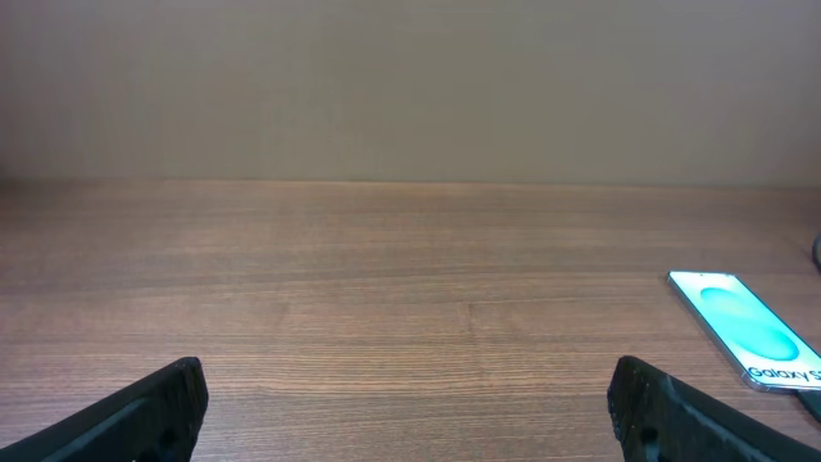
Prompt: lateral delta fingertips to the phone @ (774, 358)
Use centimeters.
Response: 28.9 cm to the right

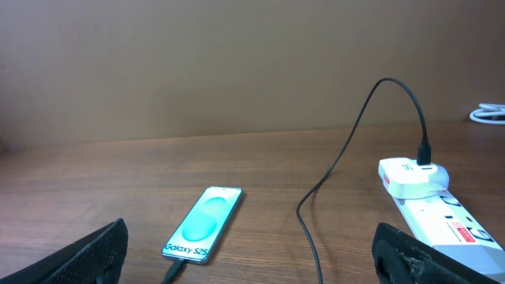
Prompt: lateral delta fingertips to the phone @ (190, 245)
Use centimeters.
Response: 7.8 cm to the left

